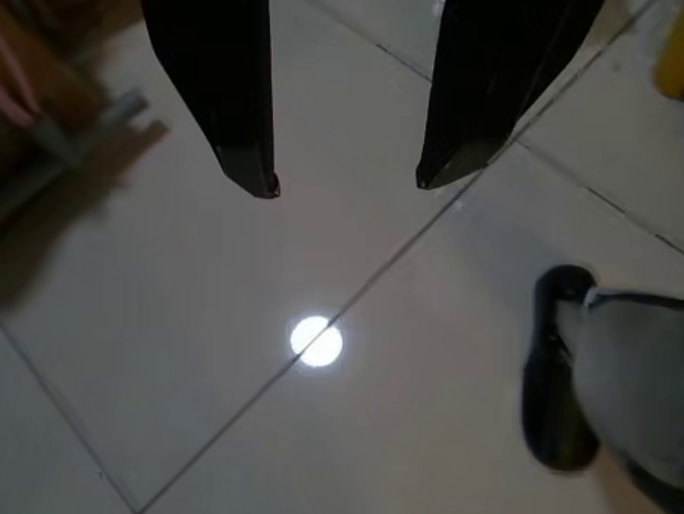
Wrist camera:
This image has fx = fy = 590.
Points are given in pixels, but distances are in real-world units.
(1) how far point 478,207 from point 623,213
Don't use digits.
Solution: Fifteen centimetres
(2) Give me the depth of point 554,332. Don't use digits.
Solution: Fifty-eight centimetres
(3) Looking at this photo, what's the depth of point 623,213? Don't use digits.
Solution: Sixty-three centimetres
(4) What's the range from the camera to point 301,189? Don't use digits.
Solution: Sixty-eight centimetres
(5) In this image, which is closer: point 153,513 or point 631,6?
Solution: Point 153,513
